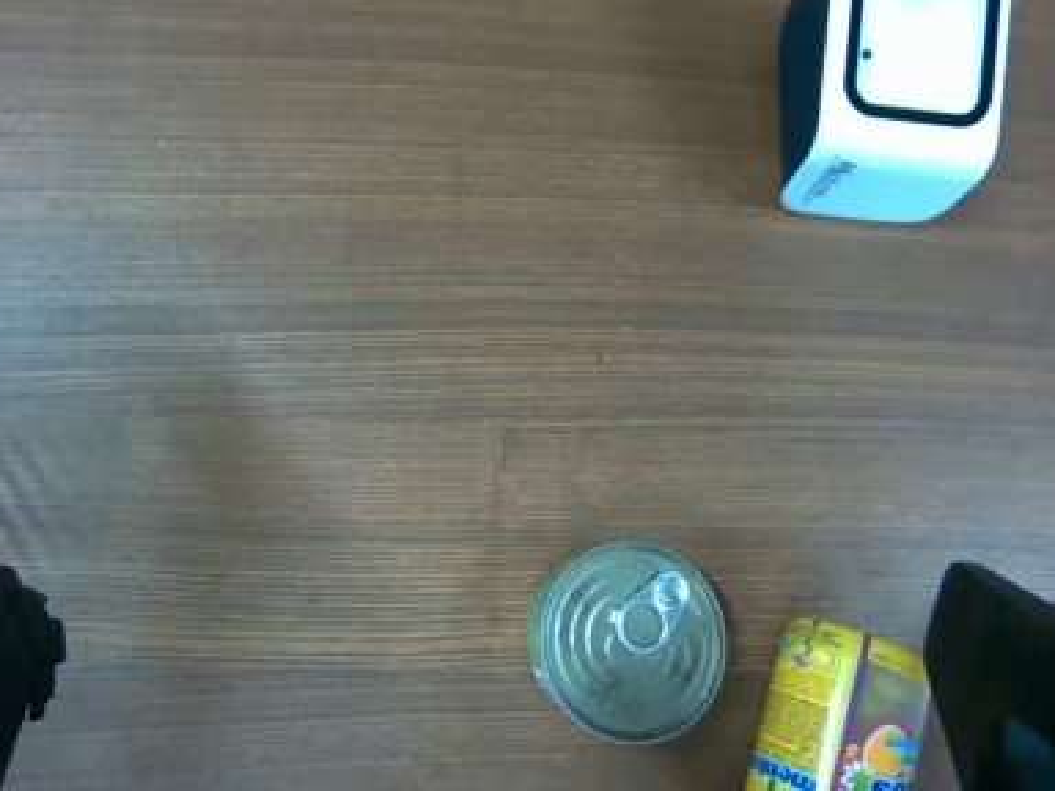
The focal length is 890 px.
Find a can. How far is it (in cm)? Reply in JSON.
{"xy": [627, 627], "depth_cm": 35.1}
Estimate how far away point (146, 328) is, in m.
0.393
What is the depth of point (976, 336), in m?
0.445
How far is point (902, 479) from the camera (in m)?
0.417
